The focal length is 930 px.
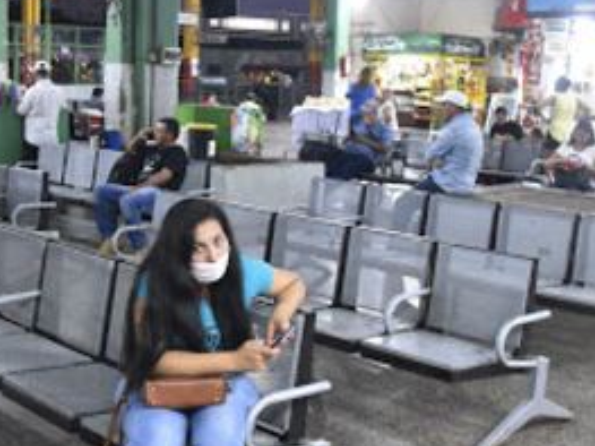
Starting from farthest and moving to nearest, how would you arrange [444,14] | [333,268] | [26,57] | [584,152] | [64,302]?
[444,14], [26,57], [584,152], [333,268], [64,302]

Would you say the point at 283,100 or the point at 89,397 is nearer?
the point at 89,397

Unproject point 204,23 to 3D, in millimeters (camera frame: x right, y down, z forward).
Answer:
(-3092, -6613, 30762)

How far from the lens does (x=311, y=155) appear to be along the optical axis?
40.3 ft

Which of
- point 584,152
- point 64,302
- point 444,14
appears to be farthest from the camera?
point 444,14

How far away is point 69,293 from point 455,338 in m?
1.83

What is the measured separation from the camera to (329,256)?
5077 millimetres

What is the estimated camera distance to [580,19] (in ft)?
44.8

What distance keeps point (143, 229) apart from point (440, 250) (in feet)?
10.8

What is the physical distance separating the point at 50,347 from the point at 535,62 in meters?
12.5

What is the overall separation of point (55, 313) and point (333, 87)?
18501mm

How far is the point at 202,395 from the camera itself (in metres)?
2.95

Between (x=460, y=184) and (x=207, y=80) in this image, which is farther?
(x=207, y=80)

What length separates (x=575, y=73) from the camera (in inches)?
545

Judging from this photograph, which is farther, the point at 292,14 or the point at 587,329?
the point at 292,14

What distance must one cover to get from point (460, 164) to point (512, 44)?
24038 mm

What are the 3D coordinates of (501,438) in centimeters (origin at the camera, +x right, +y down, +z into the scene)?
(92, 97, 434)

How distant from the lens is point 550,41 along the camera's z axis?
13982 mm

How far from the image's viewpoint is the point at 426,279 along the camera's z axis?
181 inches

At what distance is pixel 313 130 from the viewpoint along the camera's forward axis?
1756cm

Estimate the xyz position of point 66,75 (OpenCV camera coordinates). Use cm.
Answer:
(-745, -475, 2962)

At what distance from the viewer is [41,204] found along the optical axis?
24.9ft

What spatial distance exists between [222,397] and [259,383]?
5.70ft
